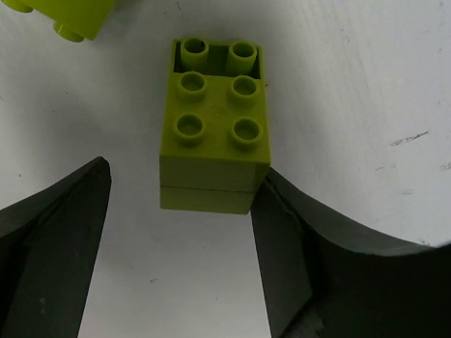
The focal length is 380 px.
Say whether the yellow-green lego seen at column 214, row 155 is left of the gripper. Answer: no
